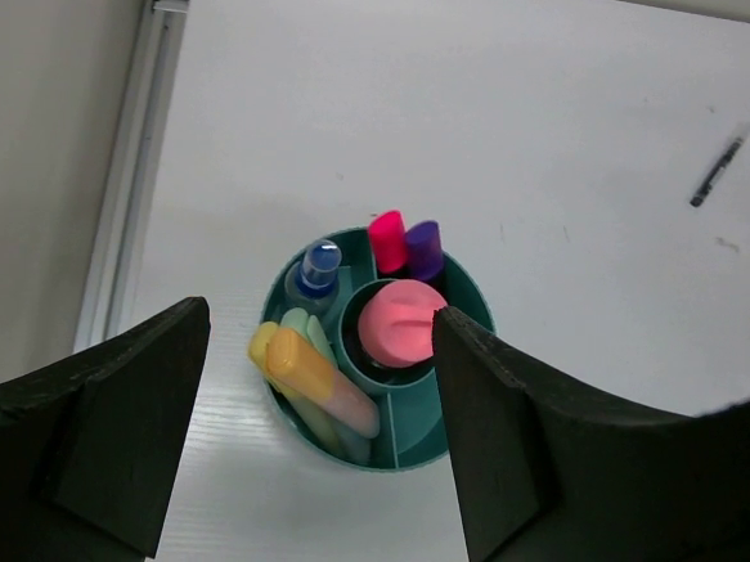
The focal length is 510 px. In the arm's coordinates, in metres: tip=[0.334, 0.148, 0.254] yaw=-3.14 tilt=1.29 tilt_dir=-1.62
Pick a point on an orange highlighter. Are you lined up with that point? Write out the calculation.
Orange highlighter: at (296, 365)
Spot straight below the gripper: (296, 365)
Error right in the image ≈ 0.000 m
Error up in the image ≈ 0.000 m
Image right, in the arm's axes = (cos(yaw), sin(yaw)) = (cos(-3.14), sin(-3.14)) = (-1.000, -0.002)
Image up, in the arm's axes = (-sin(yaw), cos(yaw)) = (0.002, -1.000)
Move = error right × image right + error up × image up = 0.000 × (-1.000, -0.002) + 0.000 × (0.002, -1.000) = (0.000, 0.000) m
New position = tip + move = (0.334, 0.148) + (0.000, 0.000) = (0.334, 0.148) m
Distance to move = √(0.000² + 0.000²) = 0.000 m
Lined up (within 0.02 m)? 0.000 < 0.02, so yes
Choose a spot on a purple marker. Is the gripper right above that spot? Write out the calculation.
Purple marker: at (425, 253)
Spot straight below the gripper: (296, 365)
Error right in the image ≈ 0.079 m
Error up in the image ≈ 0.082 m
Image right, in the arm's axes = (cos(yaw), sin(yaw)) = (cos(-3.14), sin(-3.14)) = (-1.000, -0.002)
Image up, in the arm's axes = (-sin(yaw), cos(yaw)) = (0.002, -1.000)
Move = error right × image right + error up × image up = 0.079 × (-1.000, -0.002) + 0.082 × (0.002, -1.000) = (-0.079, -0.082) m
New position = tip + move = (0.334, 0.148) + (-0.079, -0.082) = (0.255, 0.066) m
Distance to move = √((-0.079)² + (-0.082)²) = 0.114 m
Lined up (within 0.02 m)? 0.114 ≥ 0.02, so no
